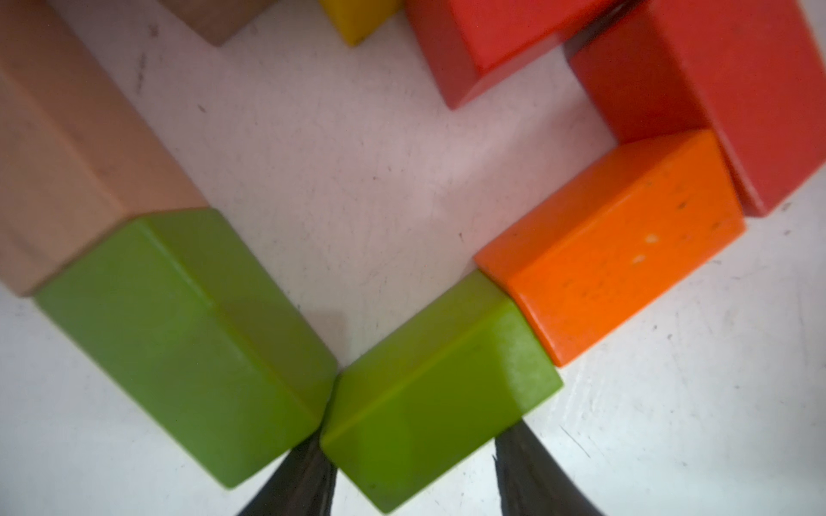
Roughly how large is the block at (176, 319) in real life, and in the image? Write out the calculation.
Physical size ≈ 6.0 cm
Opposite edges: (110, 236), (282, 452)
Size in pixels = √((282 − 110)² + (452 − 236)²) = 276 px
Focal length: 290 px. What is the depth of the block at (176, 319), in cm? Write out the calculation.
Distance = focal length × physical size ÷ size in pixels = 290 × 6.0 ÷ 276 = 6.3 cm
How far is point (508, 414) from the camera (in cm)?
7.7
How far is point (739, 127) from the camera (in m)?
0.067
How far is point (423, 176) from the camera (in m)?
0.090
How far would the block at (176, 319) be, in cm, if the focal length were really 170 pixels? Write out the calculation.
Distance = focal length × physical size ÷ size in pixels = 170 × 6.0 ÷ 276 = 3.7 cm
